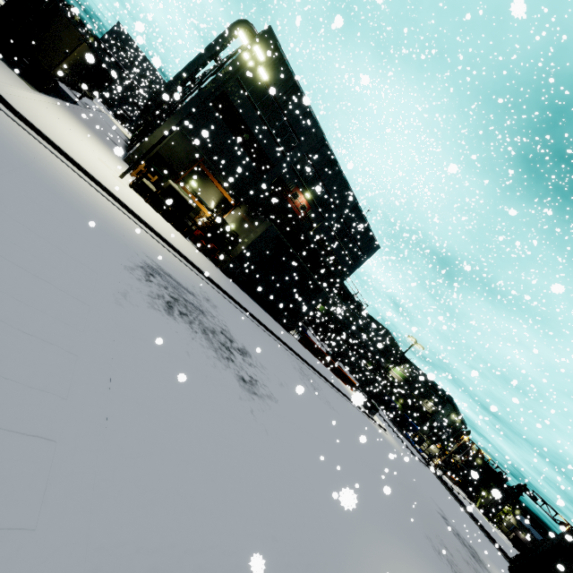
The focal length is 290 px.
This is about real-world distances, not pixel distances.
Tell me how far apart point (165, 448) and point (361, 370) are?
57.2m

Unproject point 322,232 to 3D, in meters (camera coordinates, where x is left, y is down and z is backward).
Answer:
(-4.07, -6.08, -32.16)

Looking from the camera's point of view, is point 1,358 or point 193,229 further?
point 193,229

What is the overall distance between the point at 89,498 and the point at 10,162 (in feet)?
26.4

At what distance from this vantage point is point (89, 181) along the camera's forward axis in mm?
10867

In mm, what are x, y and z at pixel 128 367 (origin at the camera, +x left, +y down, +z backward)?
(2665, 1367, -4832)

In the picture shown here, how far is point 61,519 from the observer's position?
2.55m

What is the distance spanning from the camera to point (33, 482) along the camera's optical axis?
259 centimetres

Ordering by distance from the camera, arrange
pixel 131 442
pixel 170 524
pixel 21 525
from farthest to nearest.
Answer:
pixel 131 442, pixel 170 524, pixel 21 525

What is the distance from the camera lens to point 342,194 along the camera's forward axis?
30984 mm

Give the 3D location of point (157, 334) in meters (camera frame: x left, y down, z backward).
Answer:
(2.93, 1.08, -6.49)

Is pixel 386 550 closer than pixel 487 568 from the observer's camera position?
Yes

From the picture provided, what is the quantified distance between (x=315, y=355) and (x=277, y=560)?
2475 cm

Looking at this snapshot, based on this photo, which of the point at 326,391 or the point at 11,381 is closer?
the point at 11,381

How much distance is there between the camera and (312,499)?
22.0 feet

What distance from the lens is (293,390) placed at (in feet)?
41.9

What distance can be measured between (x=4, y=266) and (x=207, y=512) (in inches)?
182

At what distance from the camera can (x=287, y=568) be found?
4.38 metres

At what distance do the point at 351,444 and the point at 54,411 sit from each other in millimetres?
14047

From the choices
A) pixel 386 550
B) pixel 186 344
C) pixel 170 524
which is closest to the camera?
pixel 170 524

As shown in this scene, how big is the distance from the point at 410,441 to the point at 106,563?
64.7 meters

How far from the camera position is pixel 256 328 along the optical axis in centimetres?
1666

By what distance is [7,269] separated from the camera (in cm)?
426
